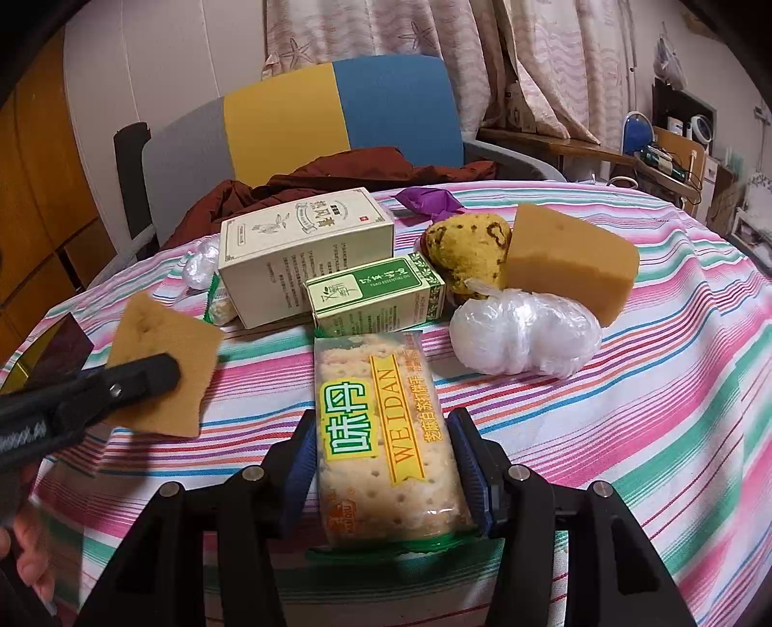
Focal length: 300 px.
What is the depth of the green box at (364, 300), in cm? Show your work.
Actual size ≈ 6.8 cm
Opposite edges: (313, 314), (443, 281)
Apparent size = √((443 − 313)² + (314 − 281)²) = 134 px
Distance from the camera = focal length × actual size / apparent size = 300 × 6.8 / 134 = 15.2 cm
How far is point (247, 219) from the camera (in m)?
0.15
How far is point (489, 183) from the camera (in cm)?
36.9
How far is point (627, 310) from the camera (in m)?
0.16
